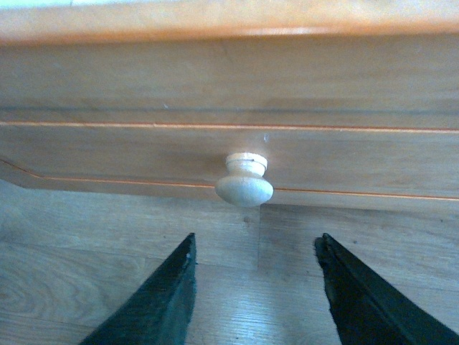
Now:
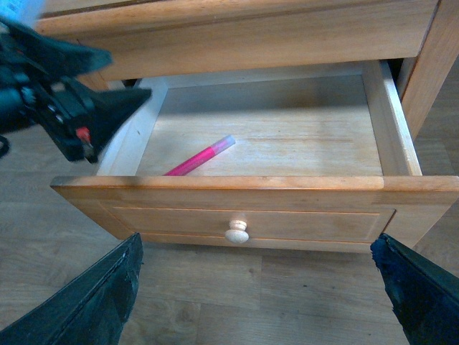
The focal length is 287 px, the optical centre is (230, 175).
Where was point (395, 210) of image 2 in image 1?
out of view
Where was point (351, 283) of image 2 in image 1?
[378, 236]
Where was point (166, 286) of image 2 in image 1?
[134, 239]
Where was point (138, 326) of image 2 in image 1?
[97, 290]
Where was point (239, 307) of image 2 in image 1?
[231, 266]
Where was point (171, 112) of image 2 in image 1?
out of view
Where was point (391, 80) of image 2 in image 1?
out of view
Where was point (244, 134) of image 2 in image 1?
out of view
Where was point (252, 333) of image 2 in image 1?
[247, 299]
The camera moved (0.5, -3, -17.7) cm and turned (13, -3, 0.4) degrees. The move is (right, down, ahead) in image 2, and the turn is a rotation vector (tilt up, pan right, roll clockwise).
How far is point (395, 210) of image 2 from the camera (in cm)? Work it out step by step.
Match in image 1: out of view, so can't triangulate
Depth: about 24.7 cm
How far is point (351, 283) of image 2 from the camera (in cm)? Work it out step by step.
Match in image 1: (378, 236)
Lens distortion: small
With the camera's turn undone = (378, 236) rotated by (-13, 3, -0.4) degrees = (411, 311)
Parallax in x = 411 - 351 = 60 px
Pixels from centre = 411 - 230 = 181 px
Depth = (focal length * move right - pixels from centre * move ahead) / parallax = (287 * 0.5 - 181 * (-17.7)) / 60 = (143.5 - (-3203.7)) / 60 = 3347.2 / 60 = 55.8 cm
